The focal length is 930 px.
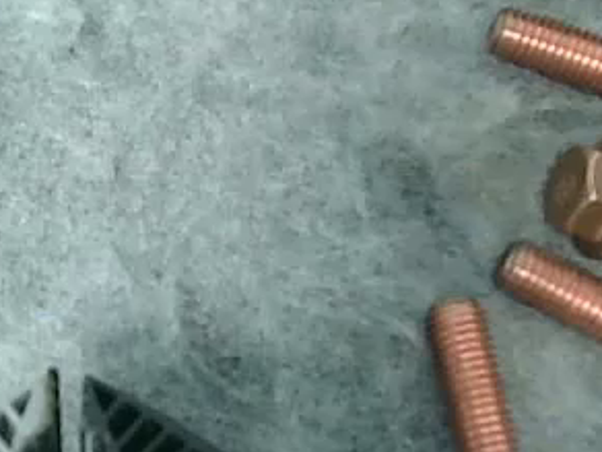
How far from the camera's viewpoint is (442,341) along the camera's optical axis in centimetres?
14.8

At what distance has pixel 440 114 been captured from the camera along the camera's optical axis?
6.49 inches

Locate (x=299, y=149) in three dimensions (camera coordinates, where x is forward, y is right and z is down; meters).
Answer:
(0.160, 0.000, -0.013)

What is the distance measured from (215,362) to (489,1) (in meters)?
0.079

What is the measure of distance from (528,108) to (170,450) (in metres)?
0.089

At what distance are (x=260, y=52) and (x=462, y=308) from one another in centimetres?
5.6

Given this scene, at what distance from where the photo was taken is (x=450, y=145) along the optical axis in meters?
0.163

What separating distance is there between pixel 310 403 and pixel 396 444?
0.015 m

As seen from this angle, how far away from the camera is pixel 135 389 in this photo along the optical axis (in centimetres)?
14.6

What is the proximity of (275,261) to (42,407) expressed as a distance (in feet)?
0.167

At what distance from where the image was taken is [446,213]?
0.160m

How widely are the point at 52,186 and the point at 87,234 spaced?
0.034 ft

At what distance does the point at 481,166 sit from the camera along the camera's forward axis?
0.535ft

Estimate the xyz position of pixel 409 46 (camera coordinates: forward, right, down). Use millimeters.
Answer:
(168, 18, -31)

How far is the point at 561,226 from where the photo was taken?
0.155m

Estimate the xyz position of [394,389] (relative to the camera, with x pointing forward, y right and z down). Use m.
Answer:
(0.151, 0.015, 0.026)

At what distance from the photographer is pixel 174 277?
15.2 cm

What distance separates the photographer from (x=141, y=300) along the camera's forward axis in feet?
0.492
